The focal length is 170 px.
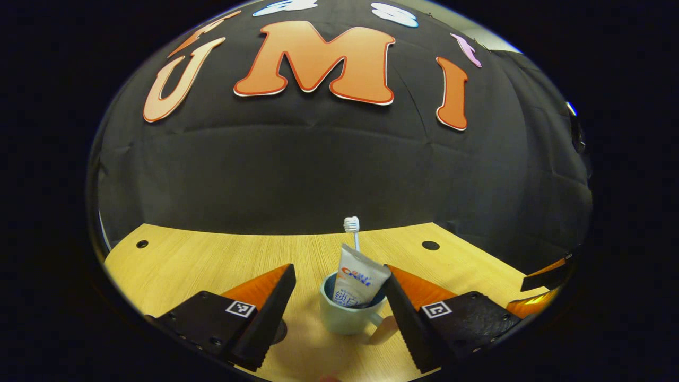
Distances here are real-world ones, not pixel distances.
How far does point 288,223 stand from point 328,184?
0.156 metres

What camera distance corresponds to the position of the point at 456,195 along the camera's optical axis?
53.7cm

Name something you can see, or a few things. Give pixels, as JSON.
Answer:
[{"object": "cup", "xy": [347, 313]}]

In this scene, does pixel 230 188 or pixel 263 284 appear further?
pixel 230 188

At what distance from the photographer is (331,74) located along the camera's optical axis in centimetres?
29.7

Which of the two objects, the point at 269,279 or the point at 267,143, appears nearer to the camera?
the point at 269,279

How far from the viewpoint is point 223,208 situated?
366 mm

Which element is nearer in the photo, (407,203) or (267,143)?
(267,143)

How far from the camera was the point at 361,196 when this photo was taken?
0.445 meters

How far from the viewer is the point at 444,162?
1.516 feet

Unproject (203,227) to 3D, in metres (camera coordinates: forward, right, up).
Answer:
(0.366, -0.390, -0.111)

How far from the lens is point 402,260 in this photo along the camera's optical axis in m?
0.347

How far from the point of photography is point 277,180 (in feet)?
1.235

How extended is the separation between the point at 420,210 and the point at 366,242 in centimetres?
23.2

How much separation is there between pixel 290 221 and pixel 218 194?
0.683 feet

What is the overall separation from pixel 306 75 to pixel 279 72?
0.215 feet

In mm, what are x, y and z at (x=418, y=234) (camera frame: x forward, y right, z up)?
(472, 248, -146)

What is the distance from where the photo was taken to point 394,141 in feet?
1.292
